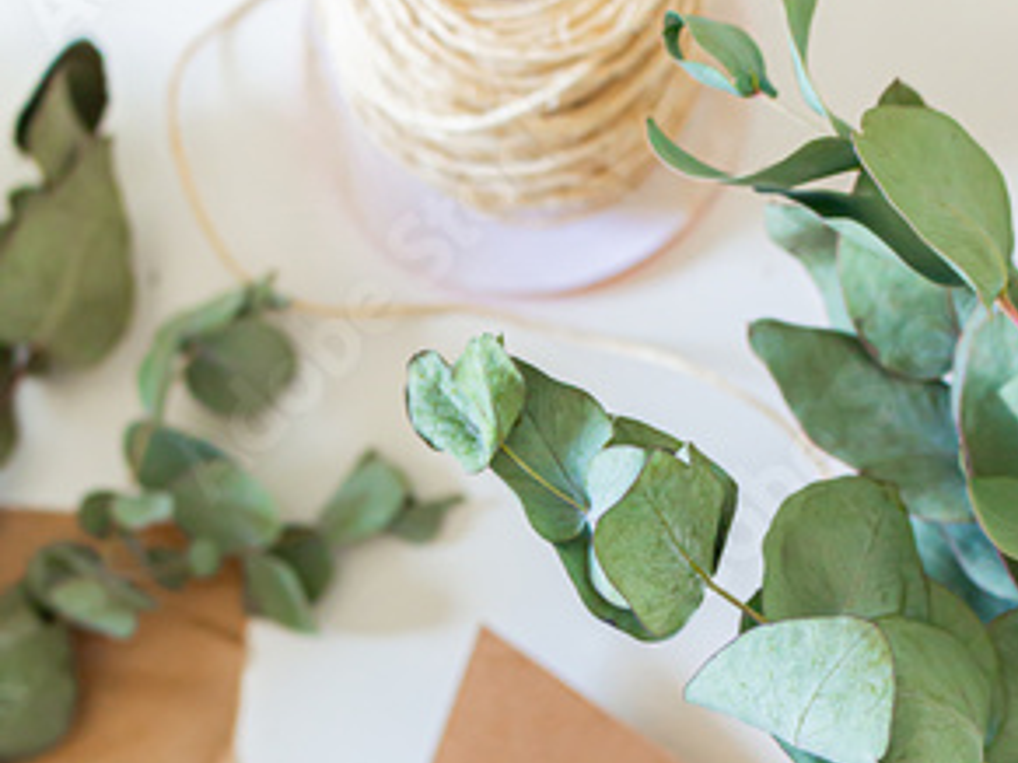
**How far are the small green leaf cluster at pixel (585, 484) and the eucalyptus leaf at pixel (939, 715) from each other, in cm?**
8.6 centimeters

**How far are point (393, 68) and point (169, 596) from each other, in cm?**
17.9 centimeters

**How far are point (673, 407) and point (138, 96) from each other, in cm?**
19.8 centimeters

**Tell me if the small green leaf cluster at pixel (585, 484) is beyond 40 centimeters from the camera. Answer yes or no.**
Yes

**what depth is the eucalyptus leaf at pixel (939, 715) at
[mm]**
525 millimeters

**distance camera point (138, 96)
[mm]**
816 millimeters

